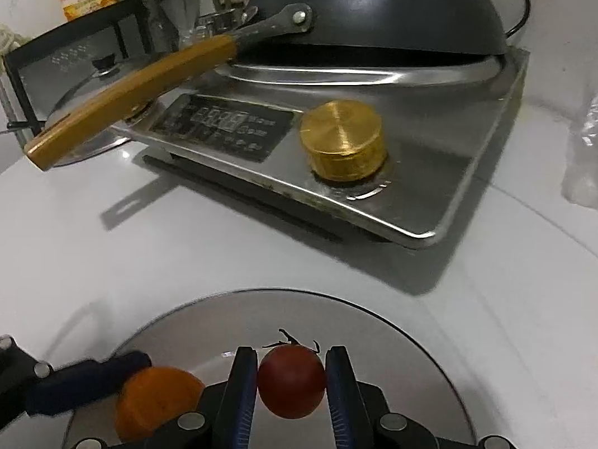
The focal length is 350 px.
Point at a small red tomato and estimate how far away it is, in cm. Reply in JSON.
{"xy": [293, 387], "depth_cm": 11.0}
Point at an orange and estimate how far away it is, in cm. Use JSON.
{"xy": [156, 398], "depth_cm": 11.8}
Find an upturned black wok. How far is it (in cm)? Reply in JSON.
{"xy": [379, 6], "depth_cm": 21.0}
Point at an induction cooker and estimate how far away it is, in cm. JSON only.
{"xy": [407, 191], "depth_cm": 14.6}
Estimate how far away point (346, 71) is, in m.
0.207
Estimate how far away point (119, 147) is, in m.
0.385
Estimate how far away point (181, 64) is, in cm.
21.4
